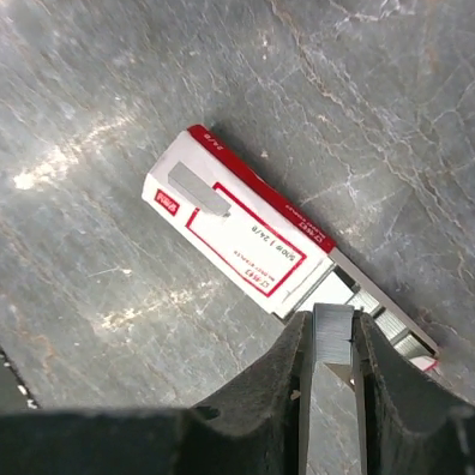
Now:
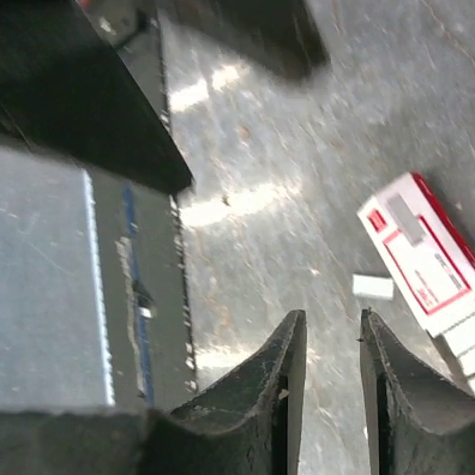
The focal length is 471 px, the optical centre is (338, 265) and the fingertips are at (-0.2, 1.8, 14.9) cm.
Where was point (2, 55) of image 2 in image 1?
out of view
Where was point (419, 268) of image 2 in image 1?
[238, 247]
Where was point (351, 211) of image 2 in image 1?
[139, 189]
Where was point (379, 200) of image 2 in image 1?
[159, 178]
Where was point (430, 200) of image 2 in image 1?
[223, 160]
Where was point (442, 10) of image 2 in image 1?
out of view
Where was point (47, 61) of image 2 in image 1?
out of view
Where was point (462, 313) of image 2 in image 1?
[305, 286]
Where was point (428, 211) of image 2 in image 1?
[225, 175]
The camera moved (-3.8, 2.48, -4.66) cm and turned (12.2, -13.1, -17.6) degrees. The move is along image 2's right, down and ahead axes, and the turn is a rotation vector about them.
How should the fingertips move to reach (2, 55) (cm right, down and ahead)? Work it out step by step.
Match in image 1: out of view, so can't triangulate
Depth by eye ≈ 15.0 cm
Right of the camera ≈ -10.9 cm
Down from the camera ≈ -6.8 cm
Offset = (right, down, depth) - fingertips = (-10.9, -6.8, 15.0) - (-0.2, 1.8, 14.9) = (-10.7, -8.6, 0.1) cm
Would closing now pinch that exact spot? no
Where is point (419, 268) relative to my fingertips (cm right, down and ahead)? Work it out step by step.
Match in image 1: (238, 247)
Lens distortion: small
With the camera's turn undone = (238, 247) rotated by (-12.2, 13.1, 17.6) degrees = (340, 333)
Shift in x = 340 - 419 = -79 px
Pixels from centre = 340 - 338 = 2 px
Depth = (focal length · move right - pixels from centre · move ahead) / shift = (471 · (-3.8) - 2 · (-4.66)) / (-79) = (-1789.8 - (-9.32)) / (-79) = -1780.48 / (-79) = 22.5 cm
Right of the camera = (x - centre x) · depth / focal length = (419 - 338) · 22.5 / 471 = 3.9 cm
Down from the camera = (y - centre y) · depth / focal length = (268 - 265) · 22.5 / 471 = 0.1 cm
Offset = (right, down, depth) - fingertips = (3.9, 0.1, 22.5) - (-0.2, 1.8, 14.9) = (4.1, -1.7, 7.6) cm
Would closing now pinch that exact spot? no
